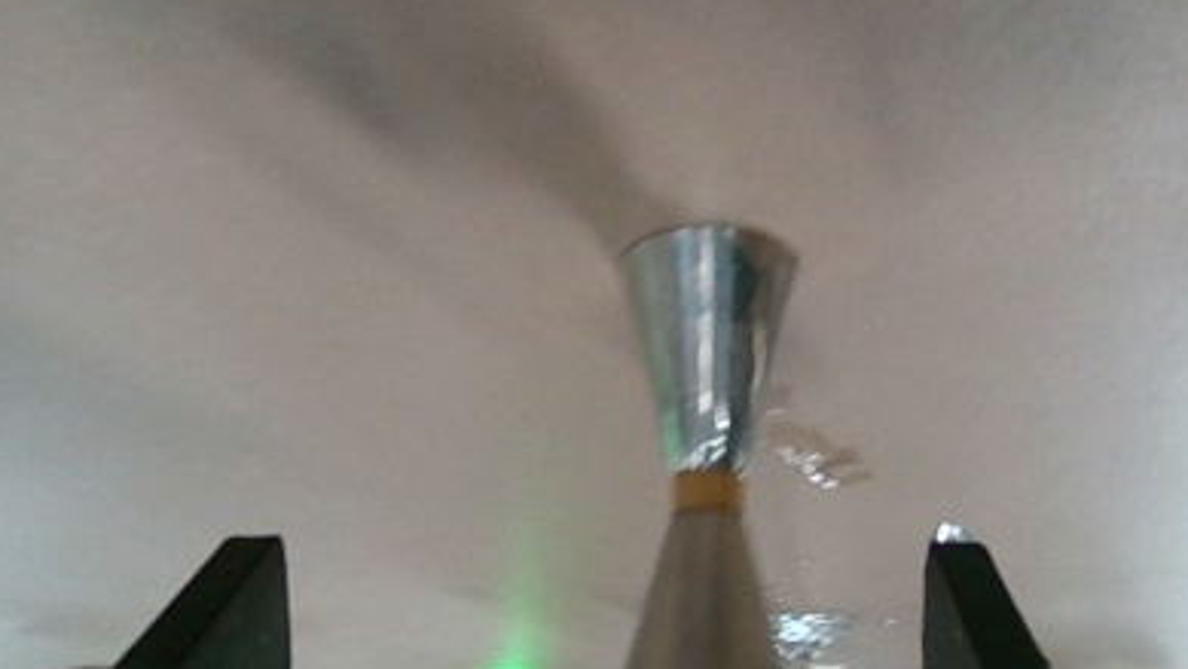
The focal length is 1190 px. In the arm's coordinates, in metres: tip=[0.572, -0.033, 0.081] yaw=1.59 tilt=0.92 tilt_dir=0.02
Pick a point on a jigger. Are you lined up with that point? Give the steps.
Jigger: pixel (703, 649)
Going straight down, the gripper lands at: (612, 111)
Offset right in the image ≈ 0.014 m
Offset up in the image ≈ -0.049 m
Image right, in the arm's axes = (cos(yaw), sin(yaw)) = (cos(1.59), sin(1.59)) = (-0.019, 1.000)
Image up, in the arm's axes = (-sin(yaw), cos(yaw)) = (-1.000, -0.019)
Move = offset right × image right + offset up × image up = 0.014 × (-0.019, 1.000) + (-0.049) × (-1.000, -0.019) = (0.049, 0.015) m
New position = tip + move = (0.572, -0.033) + (0.049, 0.015) = (0.621, -0.018) m
Distance to move = √(0.049² + 0.015²) = 0.051 m
Lined up (within 0.02 m)? 0.051 ≥ 0.02, so no
